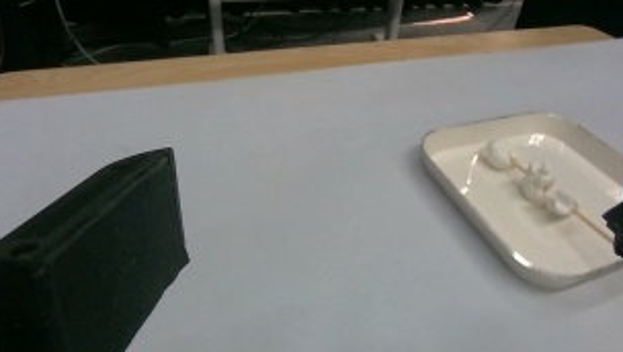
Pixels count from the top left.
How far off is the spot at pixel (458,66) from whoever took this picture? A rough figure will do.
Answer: 47 centimeters.
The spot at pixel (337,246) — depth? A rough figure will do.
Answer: 27 centimeters.
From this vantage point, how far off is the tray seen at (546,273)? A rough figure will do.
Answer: 23 centimeters.
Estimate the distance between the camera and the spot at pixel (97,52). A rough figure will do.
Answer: 174 centimeters.
